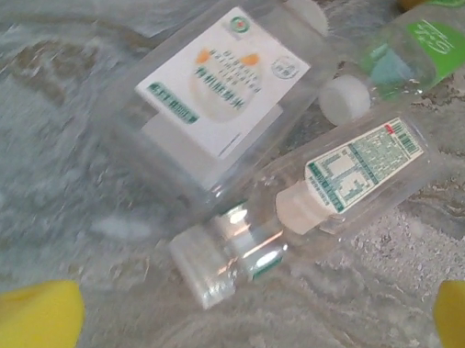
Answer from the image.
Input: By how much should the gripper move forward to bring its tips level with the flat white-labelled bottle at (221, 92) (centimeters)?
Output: 12.9cm
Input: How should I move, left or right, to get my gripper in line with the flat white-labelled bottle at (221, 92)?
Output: left
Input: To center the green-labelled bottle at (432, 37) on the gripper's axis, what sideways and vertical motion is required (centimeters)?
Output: 12.0cm right and 4.6cm up
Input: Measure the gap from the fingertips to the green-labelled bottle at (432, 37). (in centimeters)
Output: 23.1cm
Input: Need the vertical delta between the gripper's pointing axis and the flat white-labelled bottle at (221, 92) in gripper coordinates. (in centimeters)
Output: 2.2cm up
